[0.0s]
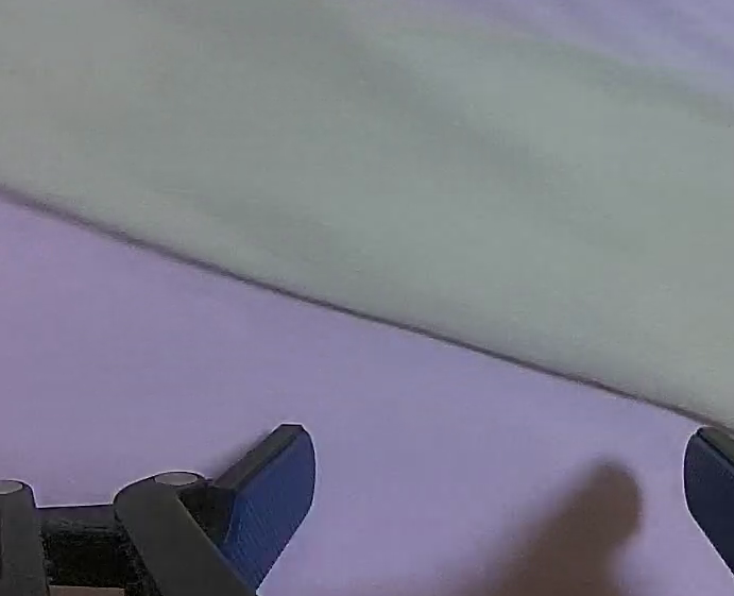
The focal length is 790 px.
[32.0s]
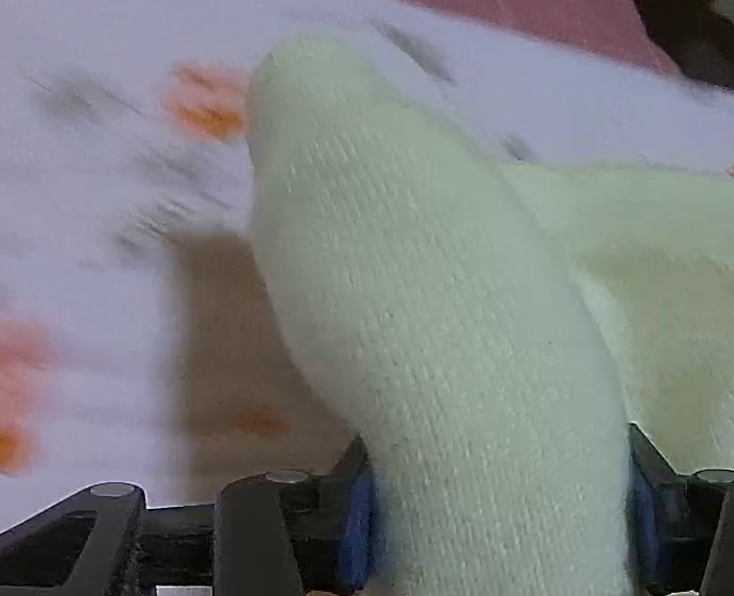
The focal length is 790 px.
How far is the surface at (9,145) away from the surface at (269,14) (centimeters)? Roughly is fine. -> ~18 cm
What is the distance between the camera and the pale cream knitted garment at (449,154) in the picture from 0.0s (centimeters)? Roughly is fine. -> ~17 cm
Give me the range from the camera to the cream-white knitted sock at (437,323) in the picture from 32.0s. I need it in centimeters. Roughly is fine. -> ~13 cm
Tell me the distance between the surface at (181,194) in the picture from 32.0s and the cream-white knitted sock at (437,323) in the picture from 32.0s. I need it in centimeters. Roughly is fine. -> ~20 cm
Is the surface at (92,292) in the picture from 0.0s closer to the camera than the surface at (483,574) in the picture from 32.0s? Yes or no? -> no
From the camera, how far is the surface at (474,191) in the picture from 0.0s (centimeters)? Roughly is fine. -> ~17 cm
